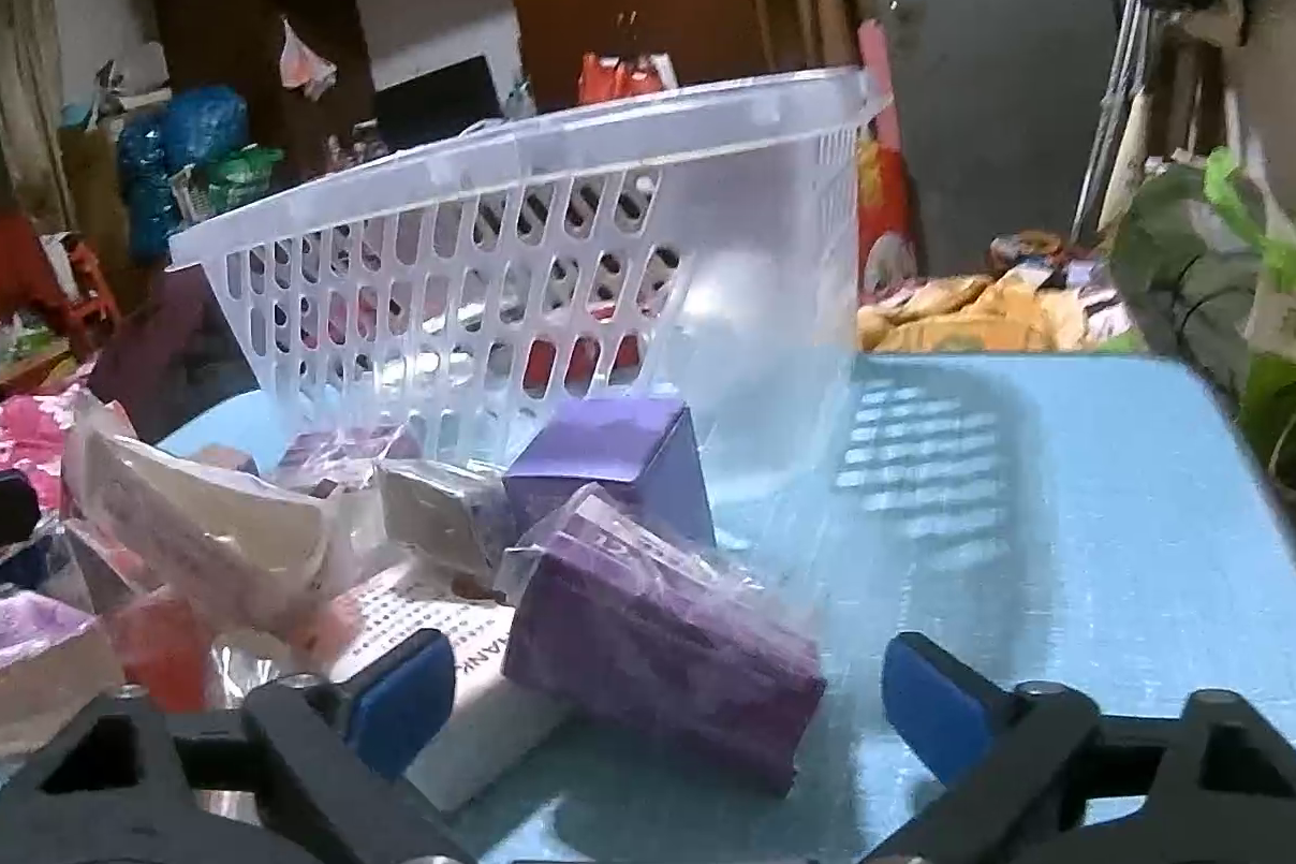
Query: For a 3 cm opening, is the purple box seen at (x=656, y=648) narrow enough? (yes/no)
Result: no
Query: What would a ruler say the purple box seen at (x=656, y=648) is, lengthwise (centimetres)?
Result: I'd put the purple box seen at (x=656, y=648) at 6.1 cm.
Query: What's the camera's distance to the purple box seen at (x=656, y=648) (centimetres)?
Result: Its depth is about 15.0 cm.
